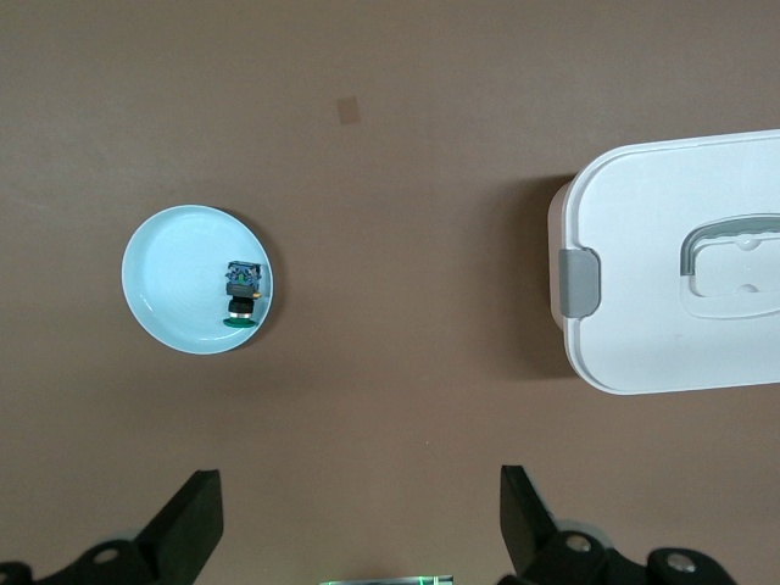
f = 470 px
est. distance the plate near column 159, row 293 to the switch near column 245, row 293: 12.2 cm
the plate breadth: 18.8 cm
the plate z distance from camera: 59.2 cm
